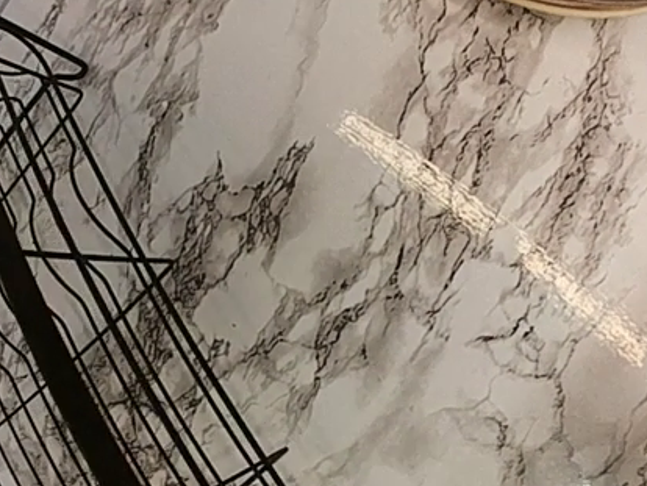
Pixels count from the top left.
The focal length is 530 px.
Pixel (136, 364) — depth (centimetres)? 31.3 cm
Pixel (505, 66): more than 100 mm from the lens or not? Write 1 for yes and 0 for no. 1
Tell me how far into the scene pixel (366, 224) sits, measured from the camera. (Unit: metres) 0.271 m
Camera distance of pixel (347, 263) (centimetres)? 27.4 cm
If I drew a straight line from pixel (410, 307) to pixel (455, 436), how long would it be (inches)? 2.8 in
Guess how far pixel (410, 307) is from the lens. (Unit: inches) 10.4 in
